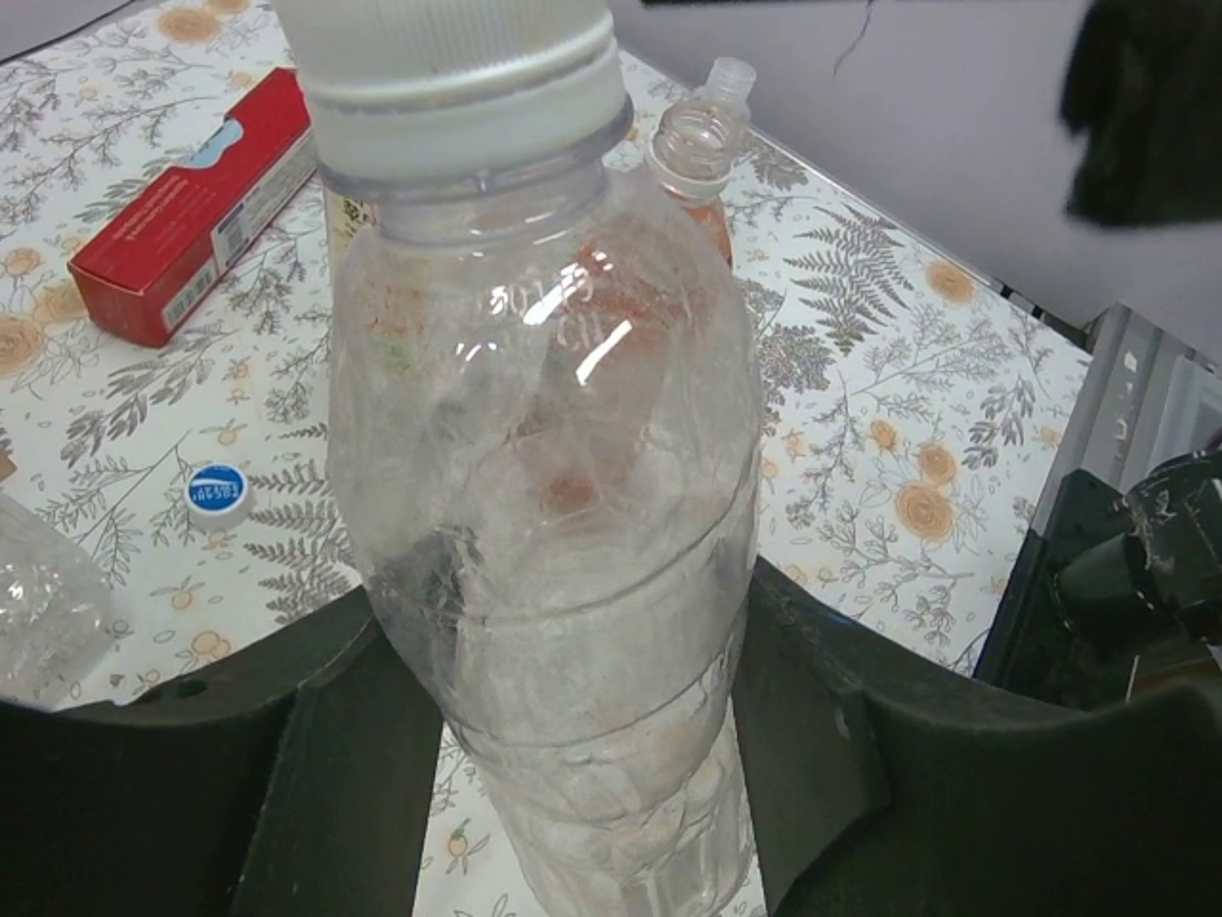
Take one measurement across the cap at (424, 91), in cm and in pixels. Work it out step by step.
True span ≈ 2.8 cm
Edges: (304, 91), (625, 91)
Apparent span = 625 − 304 = 321 px
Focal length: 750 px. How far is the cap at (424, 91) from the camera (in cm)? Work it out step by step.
Distance = focal length × true span ÷ apparent span = 750 × 2.8 ÷ 321 = 6.5 cm
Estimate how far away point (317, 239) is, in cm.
46.4
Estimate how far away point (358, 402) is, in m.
0.078
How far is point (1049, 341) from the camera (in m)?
0.574
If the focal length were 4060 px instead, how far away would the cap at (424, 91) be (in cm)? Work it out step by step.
Distance = focal length × true span ÷ apparent span = 4060 × 2.8 ÷ 321 = 35.4 cm
